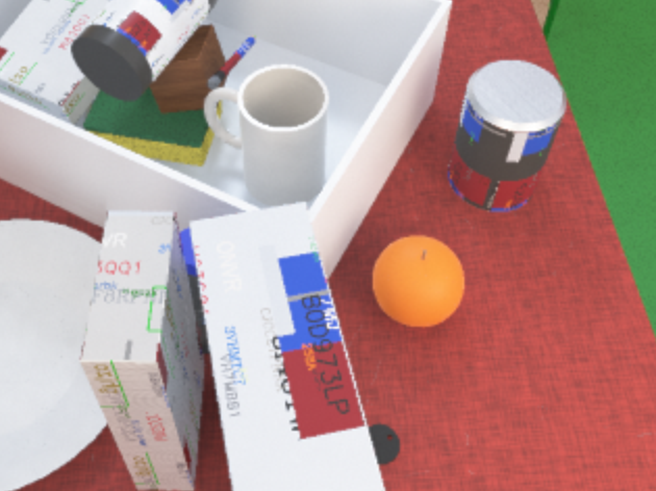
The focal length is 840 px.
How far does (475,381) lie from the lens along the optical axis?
0.624m

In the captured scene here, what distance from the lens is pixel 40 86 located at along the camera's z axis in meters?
0.687

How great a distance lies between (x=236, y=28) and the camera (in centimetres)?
80.9

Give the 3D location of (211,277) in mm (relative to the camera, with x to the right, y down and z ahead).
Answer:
(-59, 16, 427)

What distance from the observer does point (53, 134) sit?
59.8cm

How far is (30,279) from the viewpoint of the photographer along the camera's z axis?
64.9 centimetres

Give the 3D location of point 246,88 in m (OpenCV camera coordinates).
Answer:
(-0.063, -0.123, 0.643)

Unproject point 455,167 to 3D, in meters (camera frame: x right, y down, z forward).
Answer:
(0.104, -0.065, 0.694)

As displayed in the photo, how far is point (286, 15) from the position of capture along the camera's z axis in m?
0.763

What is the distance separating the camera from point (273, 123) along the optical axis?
705 millimetres

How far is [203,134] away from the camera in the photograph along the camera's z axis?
0.697m

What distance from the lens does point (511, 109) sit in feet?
2.039
